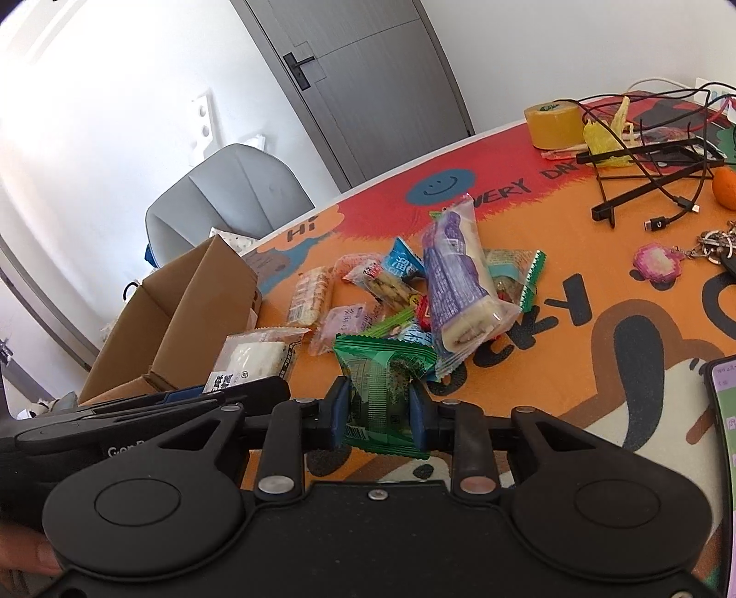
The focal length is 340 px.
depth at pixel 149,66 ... 1.25 m.
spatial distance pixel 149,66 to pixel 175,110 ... 0.35 m.
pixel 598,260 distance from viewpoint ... 0.23 m.
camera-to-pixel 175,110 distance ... 1.46 m.
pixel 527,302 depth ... 0.23 m.
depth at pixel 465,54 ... 1.28 m.
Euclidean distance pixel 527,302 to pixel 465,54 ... 1.61 m.
